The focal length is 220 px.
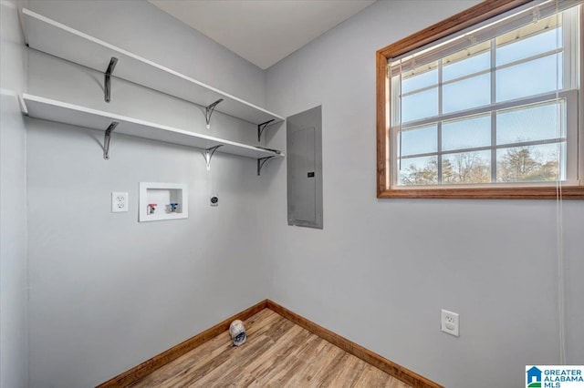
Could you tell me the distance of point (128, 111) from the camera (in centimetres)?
144

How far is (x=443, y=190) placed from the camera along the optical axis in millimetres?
1267

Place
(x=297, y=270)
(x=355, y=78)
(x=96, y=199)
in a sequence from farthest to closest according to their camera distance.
(x=297, y=270)
(x=355, y=78)
(x=96, y=199)

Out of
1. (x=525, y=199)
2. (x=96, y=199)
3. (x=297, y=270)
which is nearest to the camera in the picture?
(x=525, y=199)

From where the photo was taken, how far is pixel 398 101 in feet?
4.95

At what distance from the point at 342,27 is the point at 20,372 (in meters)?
2.74

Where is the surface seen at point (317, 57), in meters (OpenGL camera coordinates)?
(0.22, 1.18, -1.90)

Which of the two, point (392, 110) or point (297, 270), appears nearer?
point (392, 110)

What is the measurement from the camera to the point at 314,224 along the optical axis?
1.91 m

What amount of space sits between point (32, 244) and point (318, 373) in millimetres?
1823

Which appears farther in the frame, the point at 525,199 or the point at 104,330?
the point at 104,330

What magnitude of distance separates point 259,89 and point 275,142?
62cm

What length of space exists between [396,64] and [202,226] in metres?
1.90

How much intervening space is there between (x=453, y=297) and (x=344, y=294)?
2.38ft

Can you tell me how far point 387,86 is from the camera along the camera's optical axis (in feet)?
4.95

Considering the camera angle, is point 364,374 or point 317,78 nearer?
point 364,374

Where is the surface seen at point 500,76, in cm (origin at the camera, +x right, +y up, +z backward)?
(111, 62, -116)

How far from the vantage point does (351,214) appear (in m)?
1.68

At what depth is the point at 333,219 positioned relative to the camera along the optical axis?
5.87 feet

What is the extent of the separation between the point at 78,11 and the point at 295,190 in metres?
1.82

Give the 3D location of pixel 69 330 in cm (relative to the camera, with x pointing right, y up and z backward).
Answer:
(-124, -76, -122)

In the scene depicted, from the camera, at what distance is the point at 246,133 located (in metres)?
2.20

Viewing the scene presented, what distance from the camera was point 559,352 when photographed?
0.98m
